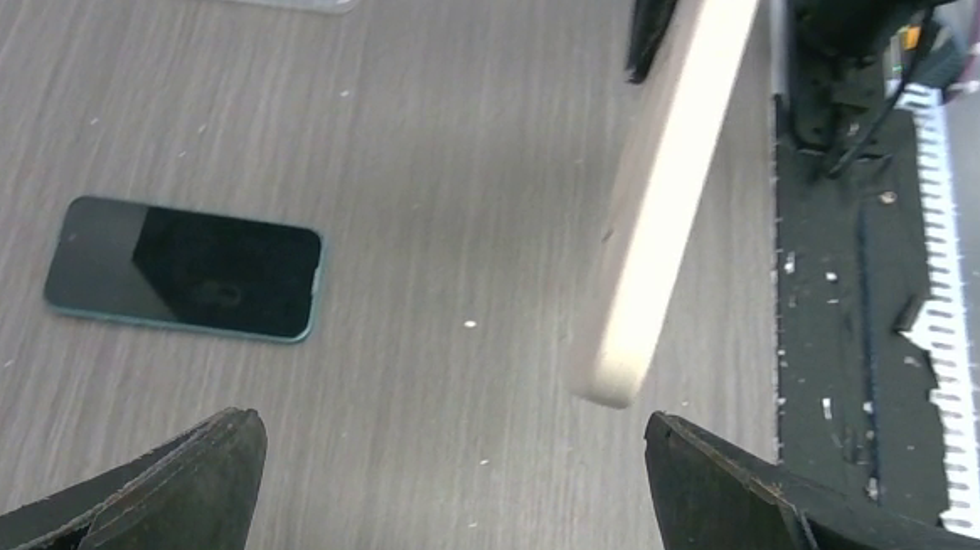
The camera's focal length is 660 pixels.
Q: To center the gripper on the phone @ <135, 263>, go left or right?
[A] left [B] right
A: [A]
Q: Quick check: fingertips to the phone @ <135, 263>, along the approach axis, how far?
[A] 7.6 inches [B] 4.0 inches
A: [A]
